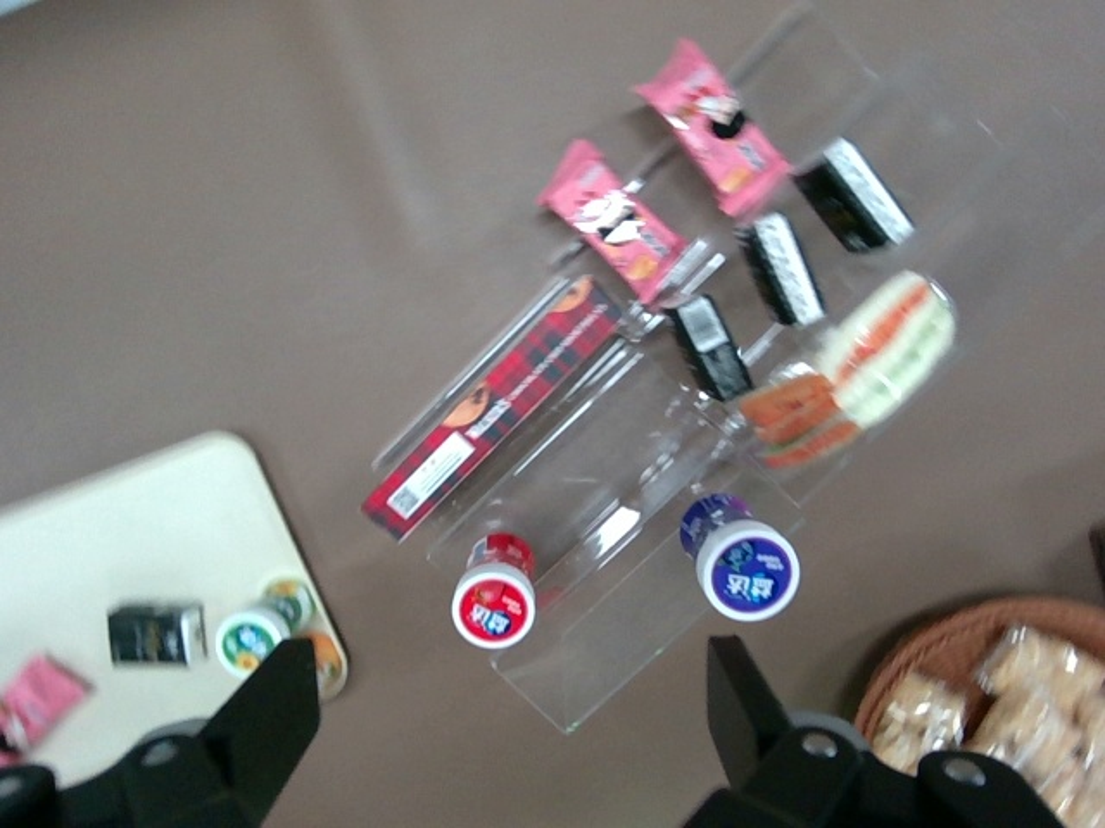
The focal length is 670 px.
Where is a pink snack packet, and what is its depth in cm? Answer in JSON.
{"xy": [688, 94], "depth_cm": 48.8}
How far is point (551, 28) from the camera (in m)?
0.54
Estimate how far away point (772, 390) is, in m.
0.40
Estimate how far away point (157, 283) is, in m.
0.57
